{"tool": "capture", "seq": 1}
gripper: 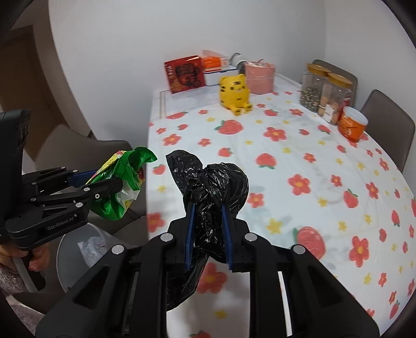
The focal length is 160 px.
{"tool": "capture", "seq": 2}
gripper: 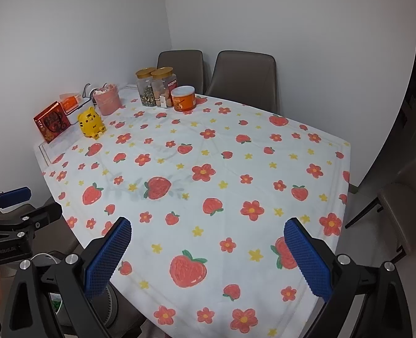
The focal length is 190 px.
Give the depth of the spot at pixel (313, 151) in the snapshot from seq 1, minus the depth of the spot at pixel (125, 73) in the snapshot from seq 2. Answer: -77cm.
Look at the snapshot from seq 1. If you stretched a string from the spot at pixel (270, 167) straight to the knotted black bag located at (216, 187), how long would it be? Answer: 26cm.
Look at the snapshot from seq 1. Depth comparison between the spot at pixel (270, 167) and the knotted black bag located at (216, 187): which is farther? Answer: The spot at pixel (270, 167).
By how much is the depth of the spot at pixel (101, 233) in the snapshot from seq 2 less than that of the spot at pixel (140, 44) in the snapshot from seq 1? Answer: 15cm.
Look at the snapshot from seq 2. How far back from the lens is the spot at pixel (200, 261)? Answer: 37cm.
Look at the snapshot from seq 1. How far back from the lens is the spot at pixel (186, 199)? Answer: 13cm.
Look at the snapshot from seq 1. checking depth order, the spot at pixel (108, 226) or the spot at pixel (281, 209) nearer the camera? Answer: The spot at pixel (281, 209).
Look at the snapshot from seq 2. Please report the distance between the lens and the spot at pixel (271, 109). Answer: 111cm.
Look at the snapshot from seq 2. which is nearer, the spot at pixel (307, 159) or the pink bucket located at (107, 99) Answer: The spot at pixel (307, 159).
